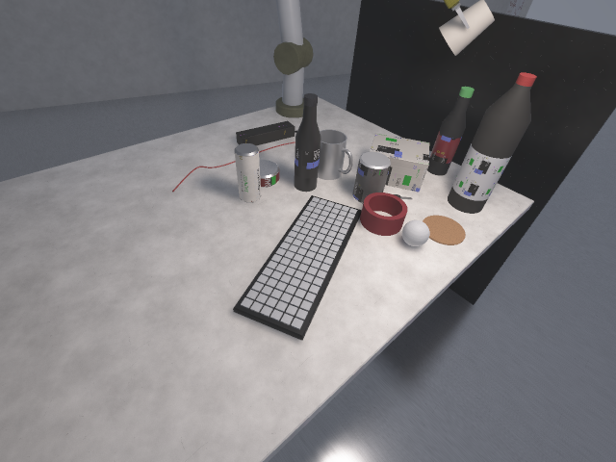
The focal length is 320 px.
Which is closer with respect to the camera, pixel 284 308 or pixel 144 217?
pixel 284 308

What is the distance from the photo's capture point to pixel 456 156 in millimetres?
1196

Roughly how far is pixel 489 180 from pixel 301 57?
677 millimetres

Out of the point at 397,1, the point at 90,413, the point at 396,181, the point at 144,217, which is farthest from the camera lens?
the point at 397,1

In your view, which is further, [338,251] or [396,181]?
[396,181]

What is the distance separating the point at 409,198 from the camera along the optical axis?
2.704 ft

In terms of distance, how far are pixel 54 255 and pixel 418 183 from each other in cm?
82.6

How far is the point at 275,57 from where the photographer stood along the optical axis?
40.69 inches

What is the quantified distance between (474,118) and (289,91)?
0.639 meters

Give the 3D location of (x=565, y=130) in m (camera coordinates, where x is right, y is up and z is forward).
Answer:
(0.737, 0.288, 0.919)

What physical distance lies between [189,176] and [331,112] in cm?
61.3

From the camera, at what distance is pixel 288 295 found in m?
0.567

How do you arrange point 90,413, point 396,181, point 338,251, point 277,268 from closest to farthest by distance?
point 90,413
point 277,268
point 338,251
point 396,181

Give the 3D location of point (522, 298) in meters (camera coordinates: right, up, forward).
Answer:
(0.981, -0.311, 1.470)

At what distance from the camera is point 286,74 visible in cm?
105.2

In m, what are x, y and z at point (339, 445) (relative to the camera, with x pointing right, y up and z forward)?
(0.098, -0.673, 1.009)

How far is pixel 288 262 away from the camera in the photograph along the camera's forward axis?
62.5cm

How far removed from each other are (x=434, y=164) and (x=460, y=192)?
0.513 feet

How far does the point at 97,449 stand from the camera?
40.3cm

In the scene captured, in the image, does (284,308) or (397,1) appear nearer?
(284,308)

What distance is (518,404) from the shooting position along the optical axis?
113.0 cm

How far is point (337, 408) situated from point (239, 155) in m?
0.895

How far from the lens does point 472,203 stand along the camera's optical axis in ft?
2.551
